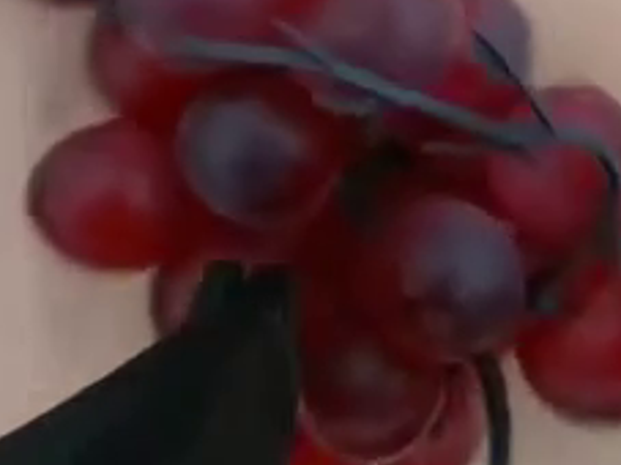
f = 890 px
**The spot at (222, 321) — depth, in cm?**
It's about 9.0 cm away.

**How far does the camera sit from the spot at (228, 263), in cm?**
10.8 cm from the camera.

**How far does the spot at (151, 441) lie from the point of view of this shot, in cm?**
6.7 cm from the camera.

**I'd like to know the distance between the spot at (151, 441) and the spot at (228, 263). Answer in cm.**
About 4.3 cm, straight-line.

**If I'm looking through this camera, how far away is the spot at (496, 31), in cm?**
10.9 cm or so.

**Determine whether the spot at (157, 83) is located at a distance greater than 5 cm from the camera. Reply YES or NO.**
YES

